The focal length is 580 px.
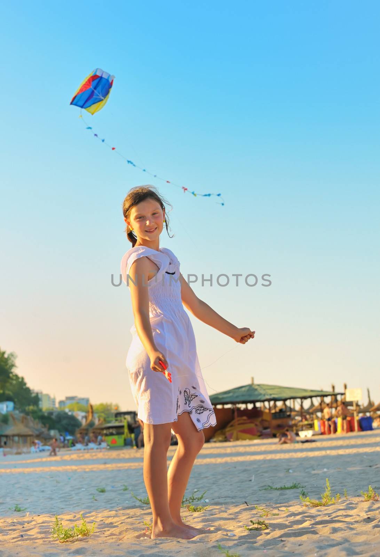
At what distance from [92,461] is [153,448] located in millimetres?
15269

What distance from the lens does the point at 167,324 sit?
3.12 m

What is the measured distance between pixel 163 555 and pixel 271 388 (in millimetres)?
23319

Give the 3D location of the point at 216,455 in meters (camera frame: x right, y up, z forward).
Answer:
(0.67, -4.41, 14.52)

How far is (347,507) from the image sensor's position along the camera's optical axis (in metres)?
3.90

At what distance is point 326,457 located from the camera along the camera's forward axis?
32.4 ft

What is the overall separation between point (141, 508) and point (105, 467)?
878cm

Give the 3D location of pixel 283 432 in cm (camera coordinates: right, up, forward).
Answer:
(384, -631, 2383)

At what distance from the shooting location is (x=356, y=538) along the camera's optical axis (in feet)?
9.03

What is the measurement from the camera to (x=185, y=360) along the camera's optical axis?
3162mm

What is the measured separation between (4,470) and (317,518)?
12753mm

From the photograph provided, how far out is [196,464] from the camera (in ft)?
36.0

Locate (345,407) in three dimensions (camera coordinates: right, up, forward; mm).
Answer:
(7069, -5850, 26469)

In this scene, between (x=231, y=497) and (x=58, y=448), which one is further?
(x=58, y=448)

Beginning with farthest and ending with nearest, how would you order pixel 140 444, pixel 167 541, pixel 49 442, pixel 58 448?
pixel 49 442, pixel 58 448, pixel 140 444, pixel 167 541

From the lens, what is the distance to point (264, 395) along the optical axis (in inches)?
929

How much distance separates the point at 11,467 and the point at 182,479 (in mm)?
14798

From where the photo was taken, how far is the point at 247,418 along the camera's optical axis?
25.7 m

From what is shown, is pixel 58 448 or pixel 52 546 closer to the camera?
pixel 52 546

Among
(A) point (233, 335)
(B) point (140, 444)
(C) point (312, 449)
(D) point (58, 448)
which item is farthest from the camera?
(D) point (58, 448)

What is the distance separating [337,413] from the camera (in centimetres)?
2434

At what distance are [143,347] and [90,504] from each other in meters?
3.28

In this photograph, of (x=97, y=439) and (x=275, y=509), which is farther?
(x=97, y=439)
